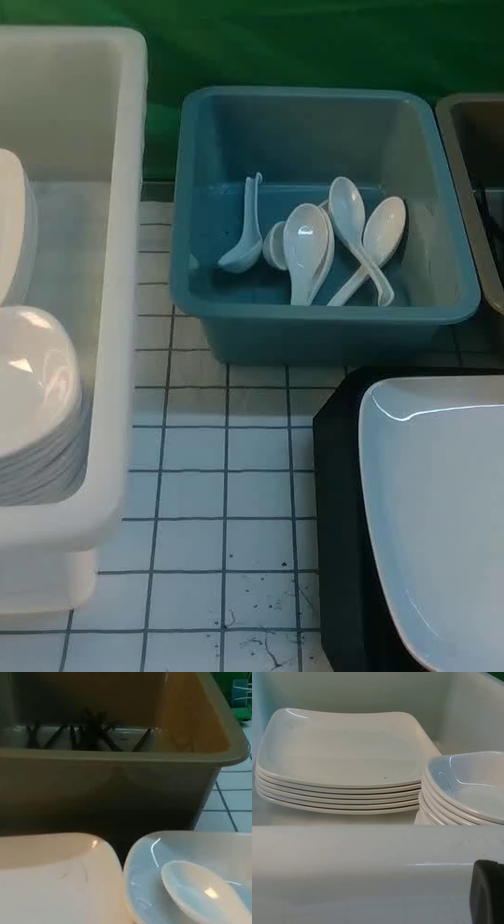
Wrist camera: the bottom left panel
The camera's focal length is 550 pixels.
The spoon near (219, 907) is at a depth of 14 in.
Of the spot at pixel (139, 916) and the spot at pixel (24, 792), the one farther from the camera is the spot at pixel (24, 792).
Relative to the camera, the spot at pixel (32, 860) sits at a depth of 15 in.
